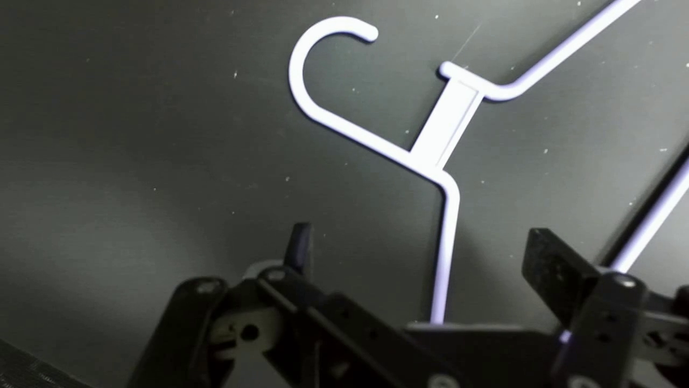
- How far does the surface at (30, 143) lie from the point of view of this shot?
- 0.23 m
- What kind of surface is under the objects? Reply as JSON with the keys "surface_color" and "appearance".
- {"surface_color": "dark grey", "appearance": "flat and smooth with small light specks"}
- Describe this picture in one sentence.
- A pale plastic clothes hanger lies on a dark, speckled surface, with the black jaws of a gripper in the foreground.
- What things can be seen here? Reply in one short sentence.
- There is a white or pale lavender hanger and a black gripper.
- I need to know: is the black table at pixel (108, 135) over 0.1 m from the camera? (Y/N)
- Y
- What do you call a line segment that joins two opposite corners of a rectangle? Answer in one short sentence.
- It is called a diagonal.
